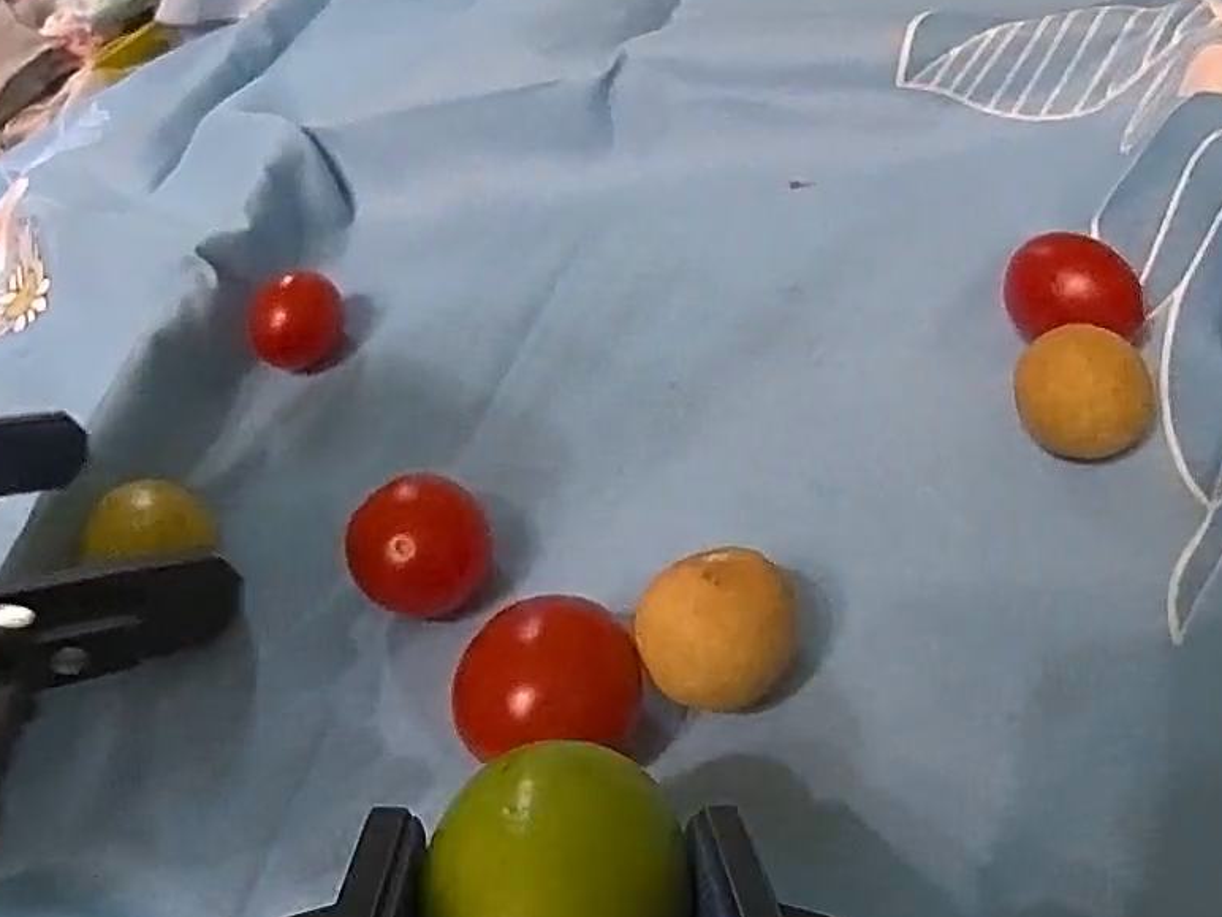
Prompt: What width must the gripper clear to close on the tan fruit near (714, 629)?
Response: The tan fruit near (714, 629): about 2.5 centimeters.

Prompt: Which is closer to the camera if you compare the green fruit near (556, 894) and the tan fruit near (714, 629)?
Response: The green fruit is nearer.

